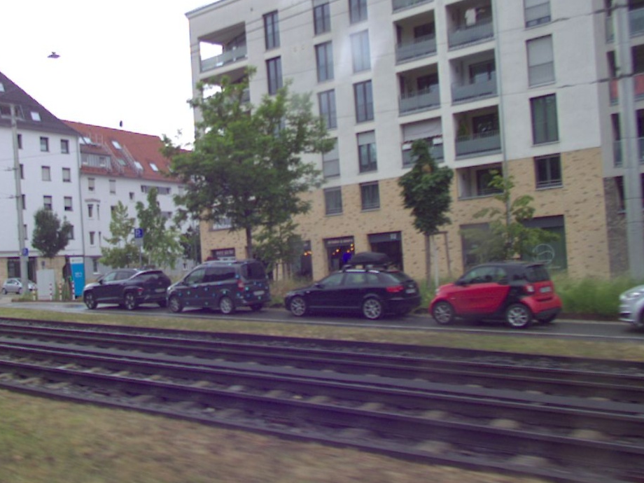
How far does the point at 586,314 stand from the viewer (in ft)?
63.2

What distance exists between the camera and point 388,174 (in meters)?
41.5

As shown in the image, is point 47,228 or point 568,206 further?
point 47,228

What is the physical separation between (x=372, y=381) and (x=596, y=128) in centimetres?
3134

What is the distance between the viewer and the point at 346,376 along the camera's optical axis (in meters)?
9.41

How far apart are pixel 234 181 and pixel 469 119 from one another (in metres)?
20.7

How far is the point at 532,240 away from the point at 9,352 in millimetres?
22982

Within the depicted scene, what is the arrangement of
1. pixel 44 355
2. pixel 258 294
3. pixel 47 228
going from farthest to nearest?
1. pixel 47 228
2. pixel 258 294
3. pixel 44 355

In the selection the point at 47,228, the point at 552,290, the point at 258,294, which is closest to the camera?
the point at 552,290

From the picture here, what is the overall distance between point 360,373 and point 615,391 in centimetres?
294

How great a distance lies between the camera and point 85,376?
9631 mm

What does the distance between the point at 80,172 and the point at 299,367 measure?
69.9m

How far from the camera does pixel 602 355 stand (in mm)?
10716

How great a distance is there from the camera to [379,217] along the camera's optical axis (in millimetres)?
41747

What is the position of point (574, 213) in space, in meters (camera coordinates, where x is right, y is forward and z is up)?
(11.87, 37.00, 1.26)

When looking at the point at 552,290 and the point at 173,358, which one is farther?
the point at 552,290

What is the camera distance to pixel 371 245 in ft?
139

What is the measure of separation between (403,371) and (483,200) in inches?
1214

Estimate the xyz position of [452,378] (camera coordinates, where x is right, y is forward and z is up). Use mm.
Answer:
(1537, 8929, -1623)

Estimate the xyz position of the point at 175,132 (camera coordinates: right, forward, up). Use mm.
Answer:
(-5670, 26643, 4116)

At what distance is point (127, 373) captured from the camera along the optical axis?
9.56 m

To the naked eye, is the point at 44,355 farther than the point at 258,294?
No

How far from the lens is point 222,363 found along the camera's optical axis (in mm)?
10588
